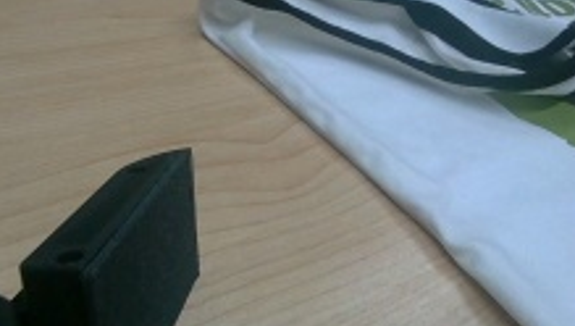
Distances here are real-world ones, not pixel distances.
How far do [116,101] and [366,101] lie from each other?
0.308ft

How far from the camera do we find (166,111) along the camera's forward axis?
0.214 m

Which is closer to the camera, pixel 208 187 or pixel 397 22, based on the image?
pixel 208 187

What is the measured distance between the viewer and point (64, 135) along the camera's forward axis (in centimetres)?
19.8

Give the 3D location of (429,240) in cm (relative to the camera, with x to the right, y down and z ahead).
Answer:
(4.4, 2.4, 17.3)

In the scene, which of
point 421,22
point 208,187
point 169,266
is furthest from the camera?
point 421,22

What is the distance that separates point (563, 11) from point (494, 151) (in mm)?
166

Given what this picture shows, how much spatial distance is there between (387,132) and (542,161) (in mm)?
59

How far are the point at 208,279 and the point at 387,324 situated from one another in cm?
4.9

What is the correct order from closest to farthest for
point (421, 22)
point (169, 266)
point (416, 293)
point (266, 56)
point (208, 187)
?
point (169, 266), point (416, 293), point (208, 187), point (266, 56), point (421, 22)

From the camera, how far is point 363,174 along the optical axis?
195 mm

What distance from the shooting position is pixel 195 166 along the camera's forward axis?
7.53 inches

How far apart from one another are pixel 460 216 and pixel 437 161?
2.8cm

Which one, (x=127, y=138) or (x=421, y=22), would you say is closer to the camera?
(x=127, y=138)

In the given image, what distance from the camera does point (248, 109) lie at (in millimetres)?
219

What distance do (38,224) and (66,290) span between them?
11.1 centimetres

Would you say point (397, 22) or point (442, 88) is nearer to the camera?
point (442, 88)

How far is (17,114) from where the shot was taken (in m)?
0.205

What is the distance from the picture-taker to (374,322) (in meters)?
0.150

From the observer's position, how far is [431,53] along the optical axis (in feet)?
0.824

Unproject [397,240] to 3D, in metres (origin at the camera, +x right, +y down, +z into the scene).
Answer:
(0.034, 0.023, 0.172)

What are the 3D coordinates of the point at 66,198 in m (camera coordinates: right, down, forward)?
(-0.065, 0.010, 0.175)

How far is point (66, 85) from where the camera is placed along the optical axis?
221 millimetres
